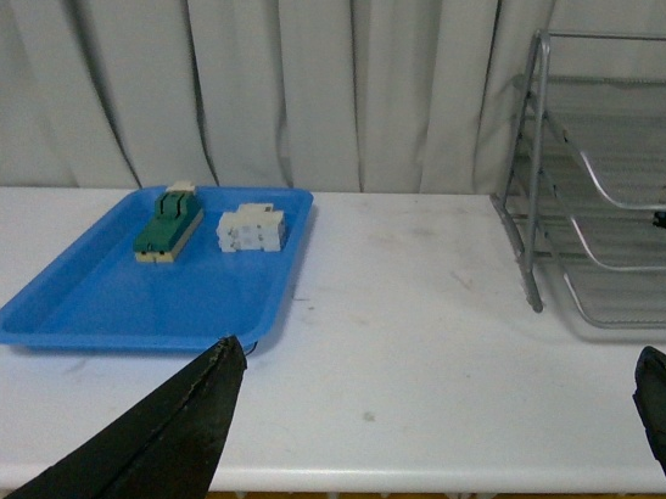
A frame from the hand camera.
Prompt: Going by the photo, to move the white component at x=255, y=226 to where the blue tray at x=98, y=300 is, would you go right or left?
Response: left

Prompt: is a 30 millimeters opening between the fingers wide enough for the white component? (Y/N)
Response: N

